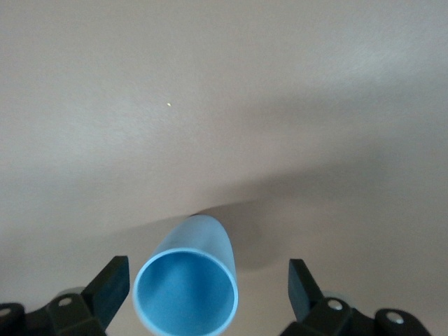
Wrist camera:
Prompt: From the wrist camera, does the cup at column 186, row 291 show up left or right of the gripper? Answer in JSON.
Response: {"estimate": "left"}

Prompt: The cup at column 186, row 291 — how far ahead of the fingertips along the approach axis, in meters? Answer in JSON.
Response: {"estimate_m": 0.090}

